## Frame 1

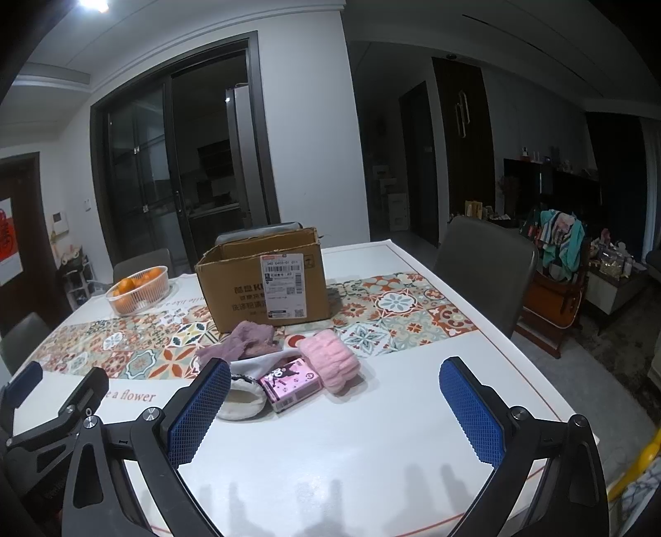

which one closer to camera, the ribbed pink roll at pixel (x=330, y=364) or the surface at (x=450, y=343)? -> the ribbed pink roll at pixel (x=330, y=364)
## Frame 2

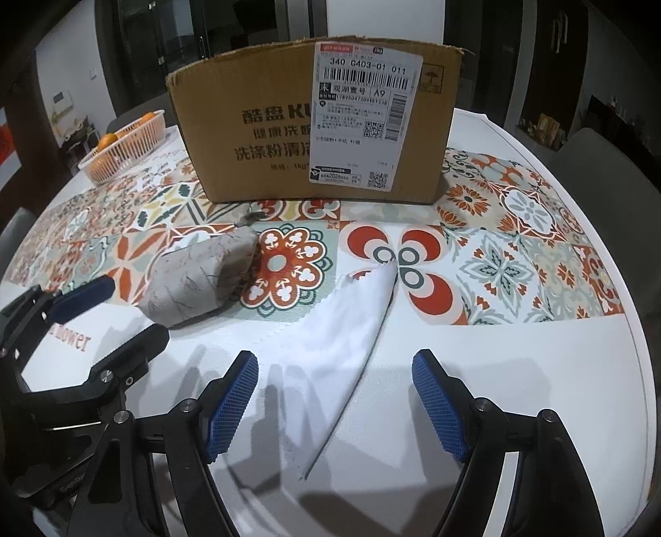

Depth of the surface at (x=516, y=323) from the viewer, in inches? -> 5.9 inches
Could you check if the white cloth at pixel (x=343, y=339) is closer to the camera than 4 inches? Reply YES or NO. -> NO
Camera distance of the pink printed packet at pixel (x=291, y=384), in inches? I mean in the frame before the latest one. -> 12.0 inches
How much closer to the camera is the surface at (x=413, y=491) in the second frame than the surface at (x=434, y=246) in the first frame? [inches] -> 115.5 inches
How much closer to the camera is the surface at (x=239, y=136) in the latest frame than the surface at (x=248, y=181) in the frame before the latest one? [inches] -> 58.1 inches
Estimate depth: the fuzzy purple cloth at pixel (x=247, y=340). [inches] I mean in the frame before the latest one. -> 13.6 inches
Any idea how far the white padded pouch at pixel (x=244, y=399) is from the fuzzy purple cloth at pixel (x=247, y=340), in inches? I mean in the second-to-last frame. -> 3.4 inches
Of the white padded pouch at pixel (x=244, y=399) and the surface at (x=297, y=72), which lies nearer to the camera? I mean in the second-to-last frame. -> the white padded pouch at pixel (x=244, y=399)
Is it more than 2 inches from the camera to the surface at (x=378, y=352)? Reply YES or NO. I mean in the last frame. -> YES
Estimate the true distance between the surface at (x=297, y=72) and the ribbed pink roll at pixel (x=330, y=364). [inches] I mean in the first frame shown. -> 68.8 inches
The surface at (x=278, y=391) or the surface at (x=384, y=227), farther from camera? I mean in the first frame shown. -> the surface at (x=384, y=227)
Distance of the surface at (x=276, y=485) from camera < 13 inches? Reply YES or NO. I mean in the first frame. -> YES
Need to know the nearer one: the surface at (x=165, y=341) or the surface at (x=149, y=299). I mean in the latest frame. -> the surface at (x=165, y=341)
